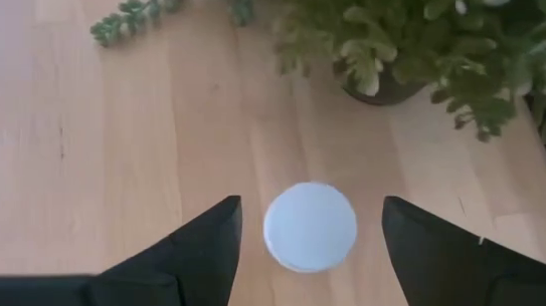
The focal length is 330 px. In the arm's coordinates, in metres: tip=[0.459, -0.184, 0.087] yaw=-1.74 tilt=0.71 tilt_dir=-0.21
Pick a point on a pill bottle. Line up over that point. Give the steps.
Pill bottle: pixel (310, 226)
Where the gripper would land: (303, 230)
Offset right in the picture ≈ 0.003 m
Offset up in the picture ≈ 0.001 m
Picture right, in the arm's axes = (cos(yaw), sin(yaw)) = (cos(-1.74), sin(-1.74)) = (-0.168, -0.986)
Picture up, in the arm's axes = (-sin(yaw), cos(yaw)) = (0.986, -0.168)
Move = offset right × picture right + offset up × picture up = 0.003 × (-0.168, -0.986) + 0.001 × (0.986, -0.168) = (0.000, -0.003) m
Target = tip + move = (0.459, -0.184) + (0.000, -0.003) = (0.459, -0.187) m
Length of the move = √(0.000² + (-0.003)²) = 0.003 m
Lined up already (within 0.02 m)? 0.003 < 0.02, so yes
